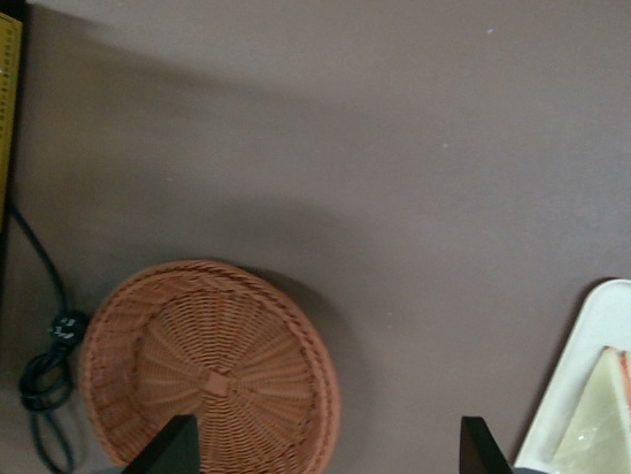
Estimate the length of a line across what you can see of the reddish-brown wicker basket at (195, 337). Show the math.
Physical span: about 28.7 cm
Opposite edges: (101, 306), (322, 467)
Span in the image = sqrt((322 - 101)^2 + (467 - 306)^2) = 273 px
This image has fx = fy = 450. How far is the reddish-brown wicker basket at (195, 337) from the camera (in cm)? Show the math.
Depth = focal length * physical span / span in the image = 450 * 28.7 / 273 = 47.3 cm
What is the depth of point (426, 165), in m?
0.452
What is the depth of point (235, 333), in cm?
49.6
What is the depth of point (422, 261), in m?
0.469
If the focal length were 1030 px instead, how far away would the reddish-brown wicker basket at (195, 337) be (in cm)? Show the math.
Depth = focal length * physical span / span in the image = 1030 * 28.7 / 273 = 108.3 cm
